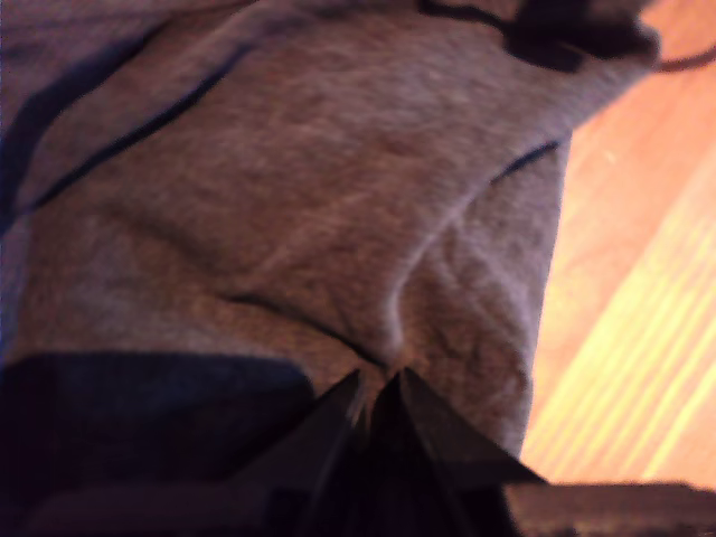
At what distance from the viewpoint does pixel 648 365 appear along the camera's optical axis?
147 millimetres

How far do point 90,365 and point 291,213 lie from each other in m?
0.057

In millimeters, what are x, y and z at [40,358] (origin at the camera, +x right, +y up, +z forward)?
(-74, -18, 114)

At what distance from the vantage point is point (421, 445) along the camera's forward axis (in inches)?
3.73

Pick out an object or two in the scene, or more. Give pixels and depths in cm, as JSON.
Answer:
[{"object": "underwear", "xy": [280, 191], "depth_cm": 12.4}]

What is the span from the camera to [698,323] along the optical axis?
0.491 feet

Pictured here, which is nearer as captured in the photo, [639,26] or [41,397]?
[41,397]

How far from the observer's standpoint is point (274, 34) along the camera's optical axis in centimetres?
13.1

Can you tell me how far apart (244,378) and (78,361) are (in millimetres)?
37

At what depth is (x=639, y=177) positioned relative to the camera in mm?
150

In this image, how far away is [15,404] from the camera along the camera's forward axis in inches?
4.42

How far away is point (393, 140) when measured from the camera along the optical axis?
0.130 meters

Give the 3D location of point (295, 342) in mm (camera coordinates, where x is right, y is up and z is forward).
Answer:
(-18, -15, 121)

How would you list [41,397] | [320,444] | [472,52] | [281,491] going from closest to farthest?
1. [281,491]
2. [320,444]
3. [41,397]
4. [472,52]

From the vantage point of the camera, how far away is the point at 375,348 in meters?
0.121

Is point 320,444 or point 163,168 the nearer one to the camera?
point 320,444

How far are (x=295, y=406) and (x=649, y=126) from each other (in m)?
0.129
